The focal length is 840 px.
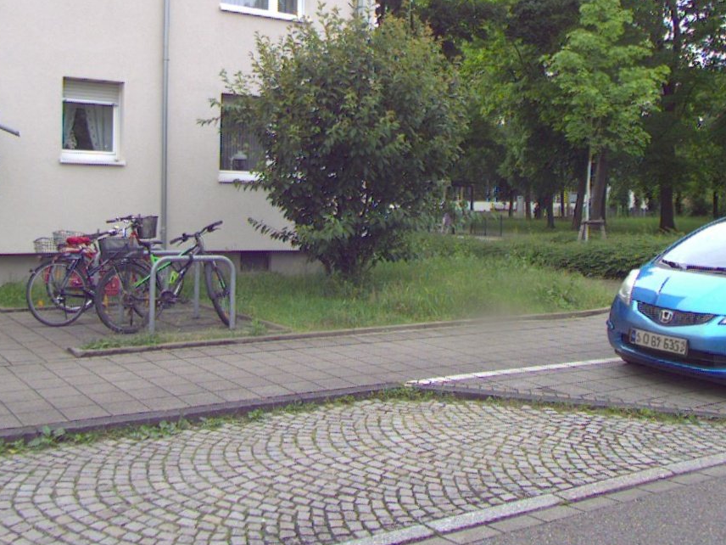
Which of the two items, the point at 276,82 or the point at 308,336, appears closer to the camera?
the point at 308,336

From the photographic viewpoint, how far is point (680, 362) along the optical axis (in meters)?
7.30

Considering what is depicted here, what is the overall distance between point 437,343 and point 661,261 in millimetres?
2212

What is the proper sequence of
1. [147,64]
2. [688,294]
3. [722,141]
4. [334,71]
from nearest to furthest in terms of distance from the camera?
[688,294] < [334,71] < [147,64] < [722,141]

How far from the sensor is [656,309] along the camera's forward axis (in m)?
7.51

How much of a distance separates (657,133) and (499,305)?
28421 millimetres

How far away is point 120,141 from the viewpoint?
12620 millimetres

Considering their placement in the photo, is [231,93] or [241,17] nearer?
[231,93]

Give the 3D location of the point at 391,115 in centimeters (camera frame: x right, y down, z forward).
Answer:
(33, -186, 1020)

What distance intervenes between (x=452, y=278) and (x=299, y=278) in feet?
6.85

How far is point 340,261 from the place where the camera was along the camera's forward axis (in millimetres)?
12073

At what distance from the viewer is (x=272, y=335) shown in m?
8.50

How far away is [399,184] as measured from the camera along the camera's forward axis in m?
12.1

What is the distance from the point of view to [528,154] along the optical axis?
37845 mm

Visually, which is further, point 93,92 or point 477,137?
point 477,137

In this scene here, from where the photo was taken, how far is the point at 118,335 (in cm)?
777

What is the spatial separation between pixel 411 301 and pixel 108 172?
5388 mm

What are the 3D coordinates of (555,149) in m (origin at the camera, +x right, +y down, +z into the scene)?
(8.94, -5.58, 40.13)

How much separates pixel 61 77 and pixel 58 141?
3.19ft

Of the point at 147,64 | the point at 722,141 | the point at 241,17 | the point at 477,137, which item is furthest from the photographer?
the point at 477,137

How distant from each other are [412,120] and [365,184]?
5.73 ft

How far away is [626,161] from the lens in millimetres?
36944

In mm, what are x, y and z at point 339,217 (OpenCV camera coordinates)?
(-319, -688, 10855)
